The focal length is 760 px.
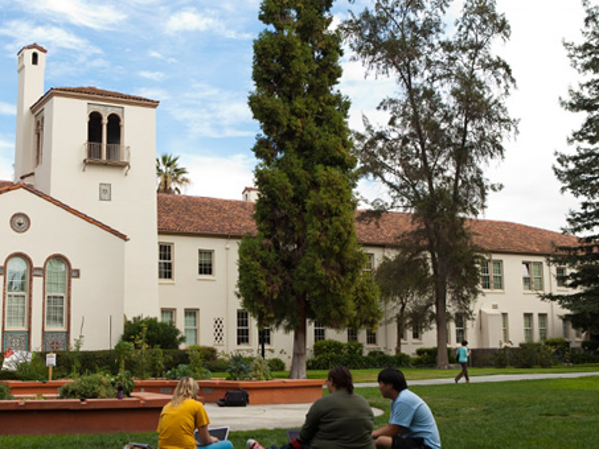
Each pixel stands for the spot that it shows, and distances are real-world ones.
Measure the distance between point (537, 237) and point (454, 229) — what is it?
1832cm

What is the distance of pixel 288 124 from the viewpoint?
2438cm

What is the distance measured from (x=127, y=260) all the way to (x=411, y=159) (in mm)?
13826

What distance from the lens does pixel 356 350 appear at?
39436mm

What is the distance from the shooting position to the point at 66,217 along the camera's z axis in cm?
2903

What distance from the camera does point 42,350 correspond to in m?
27.4

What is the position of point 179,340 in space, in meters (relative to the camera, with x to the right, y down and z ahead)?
(-5.13, 4.94, 32.10)

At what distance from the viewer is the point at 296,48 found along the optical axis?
2469 cm

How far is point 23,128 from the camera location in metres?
37.2

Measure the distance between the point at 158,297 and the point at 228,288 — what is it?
4730 mm

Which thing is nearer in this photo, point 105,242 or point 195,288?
point 105,242

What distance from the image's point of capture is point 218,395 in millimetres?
17516

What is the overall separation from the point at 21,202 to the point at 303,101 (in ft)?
38.2

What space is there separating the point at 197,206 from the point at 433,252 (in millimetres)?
12974

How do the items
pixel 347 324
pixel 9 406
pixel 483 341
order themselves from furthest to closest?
pixel 483 341 > pixel 347 324 > pixel 9 406

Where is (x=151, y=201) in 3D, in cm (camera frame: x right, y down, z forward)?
(-701, -110, 3559)

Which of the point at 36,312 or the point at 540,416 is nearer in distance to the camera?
the point at 540,416

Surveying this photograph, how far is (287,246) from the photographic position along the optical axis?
82.4ft

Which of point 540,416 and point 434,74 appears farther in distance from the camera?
point 434,74

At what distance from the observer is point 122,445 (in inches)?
371

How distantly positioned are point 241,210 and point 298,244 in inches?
668

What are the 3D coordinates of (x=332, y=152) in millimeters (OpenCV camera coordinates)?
(1062, -2326, 24486)

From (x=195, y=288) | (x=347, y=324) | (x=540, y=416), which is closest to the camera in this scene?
(x=540, y=416)
